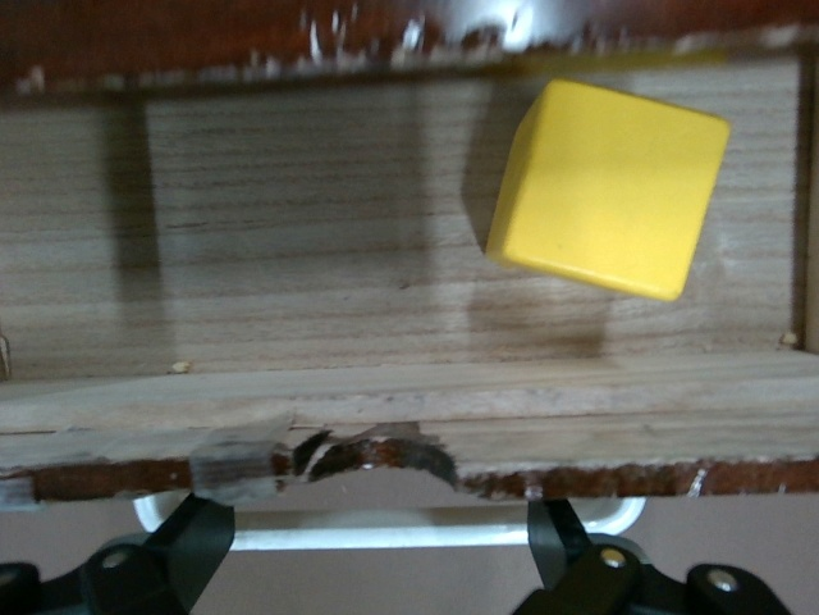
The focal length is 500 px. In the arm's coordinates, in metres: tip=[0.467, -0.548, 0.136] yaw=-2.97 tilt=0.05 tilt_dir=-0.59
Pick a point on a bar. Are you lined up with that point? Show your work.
Bar: pixel (385, 528)
Spot straight below the gripper: (389, 470)
Gap right in the picture ≈ -0.001 m
Gap up in the picture ≈ -0.018 m
Picture right, in the arm's axes = (cos(yaw), sin(yaw)) = (cos(-2.97), sin(-2.97)) = (-0.985, -0.171)
Picture up, in the arm's axes = (-sin(yaw), cos(yaw)) = (0.171, -0.985)
Move = gap right · picture right + gap up · picture up = -0.001 · (-0.985, -0.171) + (-0.018) · (0.171, -0.985) = (-0.002, 0.018) m
New position = tip + move = (0.467, -0.548) + (-0.002, 0.018) = (0.465, -0.530) m
Length of the move = √((-0.002)² + 0.018²) = 0.018 m
Lined up (within 0.02 m)? 0.018 < 0.02, so yes
